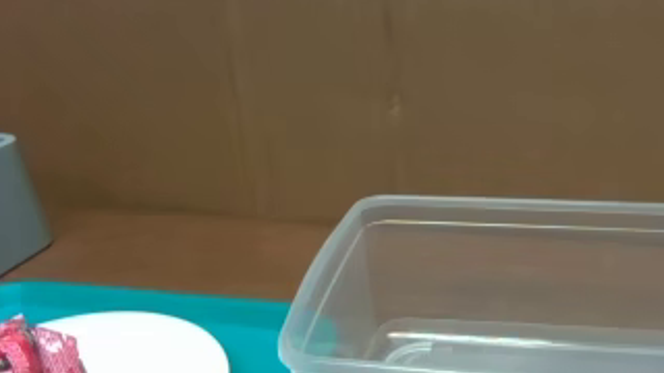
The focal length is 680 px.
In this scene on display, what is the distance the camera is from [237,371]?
1.441 feet

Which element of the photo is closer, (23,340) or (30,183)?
(23,340)

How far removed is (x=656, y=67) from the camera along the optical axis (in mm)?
525

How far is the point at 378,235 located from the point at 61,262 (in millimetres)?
340

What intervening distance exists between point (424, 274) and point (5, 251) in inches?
15.12

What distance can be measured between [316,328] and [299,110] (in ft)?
1.148

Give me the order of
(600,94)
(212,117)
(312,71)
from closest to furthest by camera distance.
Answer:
(600,94)
(312,71)
(212,117)

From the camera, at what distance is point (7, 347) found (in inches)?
15.82

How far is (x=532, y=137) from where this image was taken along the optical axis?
1.896ft

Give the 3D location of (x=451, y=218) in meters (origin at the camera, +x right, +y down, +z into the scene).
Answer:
(0.075, 0.020, 0.417)

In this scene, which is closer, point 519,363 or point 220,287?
point 519,363

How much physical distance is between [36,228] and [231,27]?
0.839ft

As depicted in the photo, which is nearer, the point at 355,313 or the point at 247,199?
the point at 355,313

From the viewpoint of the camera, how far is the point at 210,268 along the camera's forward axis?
0.597 m

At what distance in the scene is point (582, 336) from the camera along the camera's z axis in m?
0.423

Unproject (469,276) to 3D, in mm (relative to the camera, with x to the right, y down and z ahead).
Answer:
(90, 59, 430)

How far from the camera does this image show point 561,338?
16.73 inches

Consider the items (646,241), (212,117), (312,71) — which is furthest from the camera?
(212,117)

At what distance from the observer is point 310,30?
0.609 m

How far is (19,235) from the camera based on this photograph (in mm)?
629

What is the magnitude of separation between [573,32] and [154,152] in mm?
418

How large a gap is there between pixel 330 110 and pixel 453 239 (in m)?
0.245

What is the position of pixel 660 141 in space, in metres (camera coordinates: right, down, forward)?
(0.277, -0.038, 0.544)
